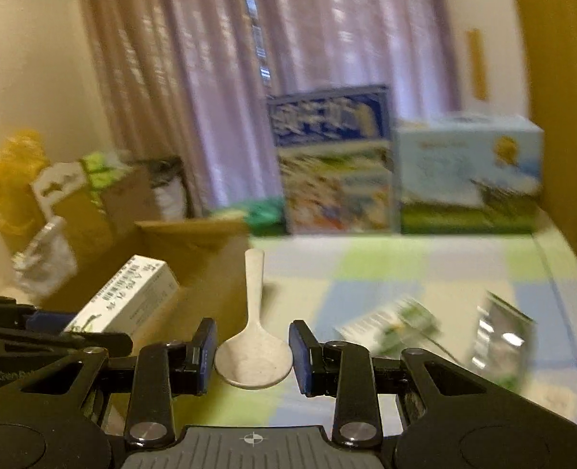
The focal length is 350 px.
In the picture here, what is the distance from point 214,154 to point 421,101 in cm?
105.0

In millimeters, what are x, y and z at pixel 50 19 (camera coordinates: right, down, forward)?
(-1425, -1360, 1561)

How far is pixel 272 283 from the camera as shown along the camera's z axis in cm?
59.4

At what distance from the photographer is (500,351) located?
1.042 ft

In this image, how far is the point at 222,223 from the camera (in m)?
0.527

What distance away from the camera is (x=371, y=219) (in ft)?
2.193

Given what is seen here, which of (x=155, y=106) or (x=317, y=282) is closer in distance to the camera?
(x=317, y=282)

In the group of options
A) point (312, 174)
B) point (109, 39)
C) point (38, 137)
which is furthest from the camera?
point (109, 39)

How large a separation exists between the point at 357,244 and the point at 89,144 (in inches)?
78.41

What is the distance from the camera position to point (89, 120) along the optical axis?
196.3 centimetres

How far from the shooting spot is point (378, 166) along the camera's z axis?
2.033 ft

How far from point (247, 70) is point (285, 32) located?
0.851ft

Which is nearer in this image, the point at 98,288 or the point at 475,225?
the point at 98,288

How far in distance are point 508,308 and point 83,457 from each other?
0.459 meters

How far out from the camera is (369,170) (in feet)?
2.059

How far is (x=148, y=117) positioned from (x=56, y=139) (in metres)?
0.577

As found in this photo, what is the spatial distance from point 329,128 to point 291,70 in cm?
105.6

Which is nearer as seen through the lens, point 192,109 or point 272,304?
point 272,304

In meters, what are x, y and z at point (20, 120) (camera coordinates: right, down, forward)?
(-1.421, -0.632, 1.465)

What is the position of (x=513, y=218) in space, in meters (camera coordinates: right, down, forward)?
(0.416, -0.030, 0.569)

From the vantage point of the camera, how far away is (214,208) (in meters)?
1.856

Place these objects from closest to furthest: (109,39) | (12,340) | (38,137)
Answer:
1. (12,340)
2. (38,137)
3. (109,39)

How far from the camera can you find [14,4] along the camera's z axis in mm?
1285
